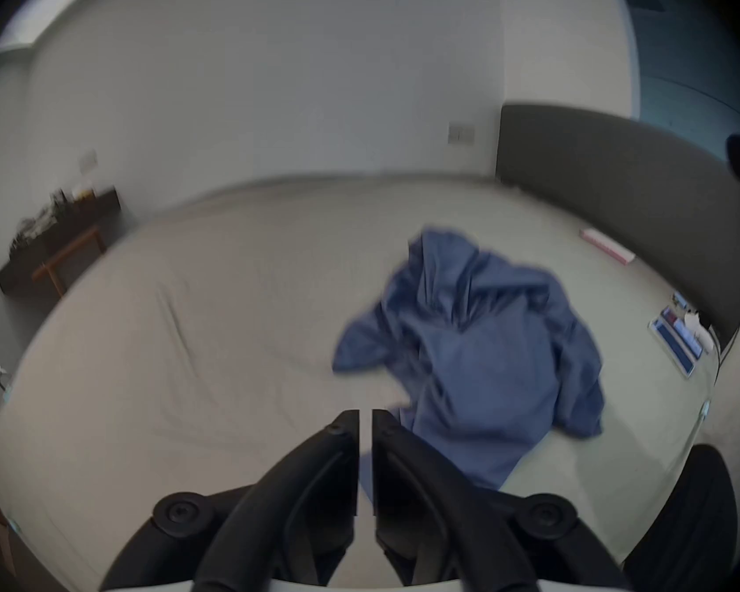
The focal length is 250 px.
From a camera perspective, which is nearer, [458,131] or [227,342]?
[227,342]

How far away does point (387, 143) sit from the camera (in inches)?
45.18

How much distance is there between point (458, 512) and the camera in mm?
44

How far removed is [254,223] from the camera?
26.08 inches

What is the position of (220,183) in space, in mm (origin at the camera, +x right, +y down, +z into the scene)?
(-762, -585, 1059)

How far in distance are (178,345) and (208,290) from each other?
13.7 cm

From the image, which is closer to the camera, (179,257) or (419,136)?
(179,257)

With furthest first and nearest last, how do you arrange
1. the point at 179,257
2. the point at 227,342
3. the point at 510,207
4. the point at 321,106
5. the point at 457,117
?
1. the point at 457,117
2. the point at 321,106
3. the point at 510,207
4. the point at 179,257
5. the point at 227,342

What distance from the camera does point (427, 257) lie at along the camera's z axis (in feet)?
1.209

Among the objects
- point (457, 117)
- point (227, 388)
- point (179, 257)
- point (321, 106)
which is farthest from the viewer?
point (457, 117)

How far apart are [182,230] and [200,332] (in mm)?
603

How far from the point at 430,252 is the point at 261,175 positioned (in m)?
1.109

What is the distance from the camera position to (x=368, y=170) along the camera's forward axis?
1.213 metres

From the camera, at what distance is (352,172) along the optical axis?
1.205 meters

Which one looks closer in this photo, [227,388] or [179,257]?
[227,388]

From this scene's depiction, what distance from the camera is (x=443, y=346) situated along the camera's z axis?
0.742ft

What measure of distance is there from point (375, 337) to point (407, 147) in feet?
4.054

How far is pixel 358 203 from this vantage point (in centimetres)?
76.4

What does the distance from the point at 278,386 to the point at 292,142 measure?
1196 mm

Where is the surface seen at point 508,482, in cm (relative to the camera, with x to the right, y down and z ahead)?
(12.7, 16.8, 16.1)

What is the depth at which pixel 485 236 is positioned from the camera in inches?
22.45

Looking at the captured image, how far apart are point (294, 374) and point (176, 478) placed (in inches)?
6.99

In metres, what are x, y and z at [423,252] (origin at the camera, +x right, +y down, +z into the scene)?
(0.084, -0.068, 0.382)
